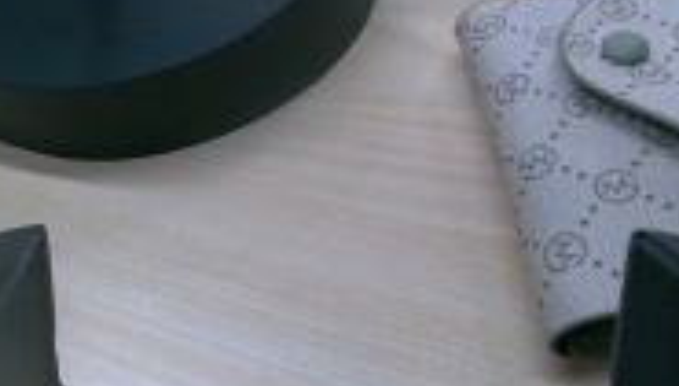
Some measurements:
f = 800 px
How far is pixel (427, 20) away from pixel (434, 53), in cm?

The Euclidean distance from pixel (427, 20) to pixel (434, 53) measures 1.6 cm.

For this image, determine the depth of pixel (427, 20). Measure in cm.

From the viewpoint of this photo, pixel (427, 20) is 24.8 cm away.

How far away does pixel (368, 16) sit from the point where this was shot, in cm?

The distance between the lens and pixel (368, 16) is 25.3 cm.

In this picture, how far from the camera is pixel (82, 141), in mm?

Looking through the camera, pixel (82, 141) is about 223 mm away.

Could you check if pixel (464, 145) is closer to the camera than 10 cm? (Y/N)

N

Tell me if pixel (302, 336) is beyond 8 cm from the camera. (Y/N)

Y

